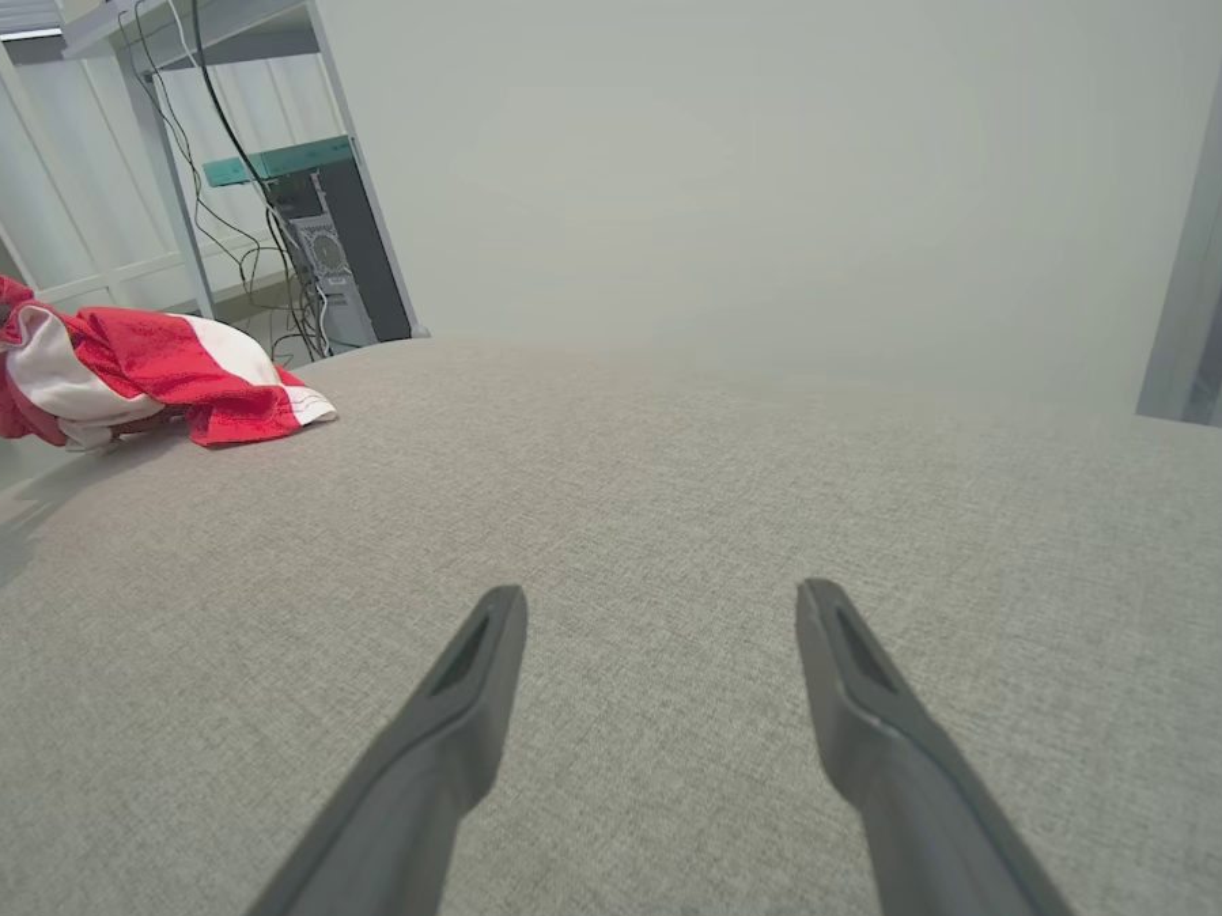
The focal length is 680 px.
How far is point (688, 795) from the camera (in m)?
0.148
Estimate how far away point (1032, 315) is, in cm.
53.9
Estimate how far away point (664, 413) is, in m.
0.335
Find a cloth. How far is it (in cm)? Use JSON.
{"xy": [82, 378], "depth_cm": 35.8}
